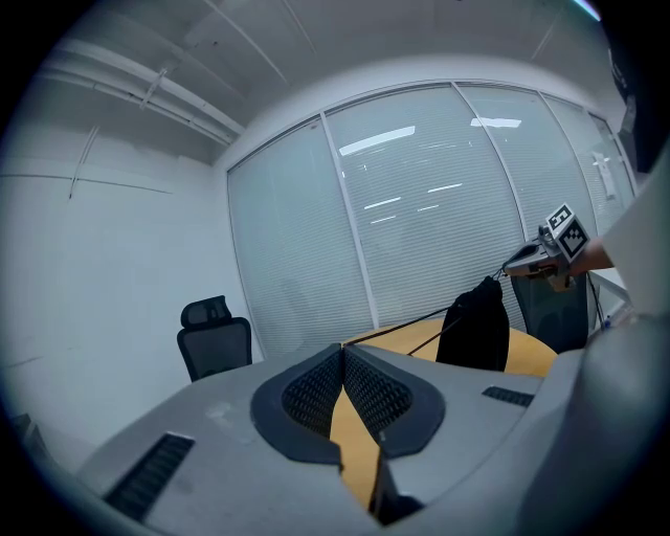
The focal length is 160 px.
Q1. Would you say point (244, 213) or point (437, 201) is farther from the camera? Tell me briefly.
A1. Point (244, 213) is the more distant one.

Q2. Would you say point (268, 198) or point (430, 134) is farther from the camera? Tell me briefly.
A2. Point (268, 198) is the more distant one.

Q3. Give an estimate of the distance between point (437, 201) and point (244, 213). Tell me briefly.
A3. roughly 1459 millimeters

